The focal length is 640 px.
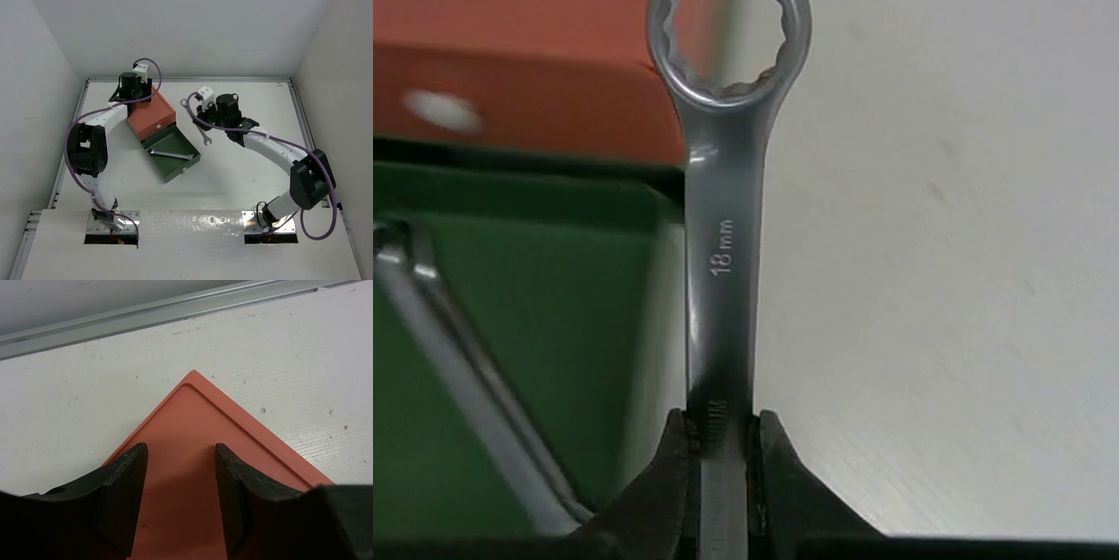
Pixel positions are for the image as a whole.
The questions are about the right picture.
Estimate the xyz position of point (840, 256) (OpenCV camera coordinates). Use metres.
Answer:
(0.051, -0.012, 0.347)

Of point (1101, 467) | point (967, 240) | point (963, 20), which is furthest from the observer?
point (963, 20)

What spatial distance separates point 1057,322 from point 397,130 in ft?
1.070

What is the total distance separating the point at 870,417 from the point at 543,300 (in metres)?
0.183

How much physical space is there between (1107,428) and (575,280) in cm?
28.4

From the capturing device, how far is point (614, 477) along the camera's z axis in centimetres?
31.4

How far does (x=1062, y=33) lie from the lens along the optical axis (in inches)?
15.29

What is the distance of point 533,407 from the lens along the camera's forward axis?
1.073ft

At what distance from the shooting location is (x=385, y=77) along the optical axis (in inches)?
9.34

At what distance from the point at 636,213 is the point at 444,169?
0.096 m

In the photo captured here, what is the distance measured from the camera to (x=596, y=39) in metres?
0.220

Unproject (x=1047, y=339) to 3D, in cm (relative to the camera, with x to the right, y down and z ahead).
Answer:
(15.5, 3.0, 33.0)

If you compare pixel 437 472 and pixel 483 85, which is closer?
pixel 483 85

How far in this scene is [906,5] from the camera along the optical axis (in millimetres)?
397

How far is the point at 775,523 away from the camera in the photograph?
3.17 inches

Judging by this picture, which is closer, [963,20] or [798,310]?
[798,310]

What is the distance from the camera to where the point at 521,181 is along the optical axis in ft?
1.037
